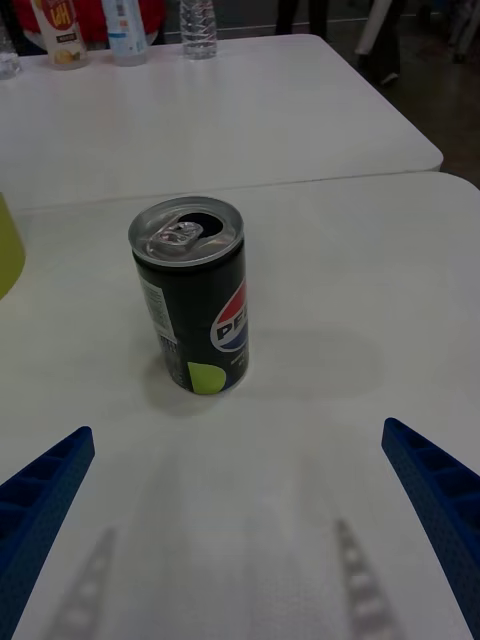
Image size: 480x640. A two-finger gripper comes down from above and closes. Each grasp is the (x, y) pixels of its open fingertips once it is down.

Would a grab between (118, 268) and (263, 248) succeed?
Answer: Yes

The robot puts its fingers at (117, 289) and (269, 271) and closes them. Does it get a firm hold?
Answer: Yes

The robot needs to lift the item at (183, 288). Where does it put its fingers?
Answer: [[119, 287], [265, 265]]

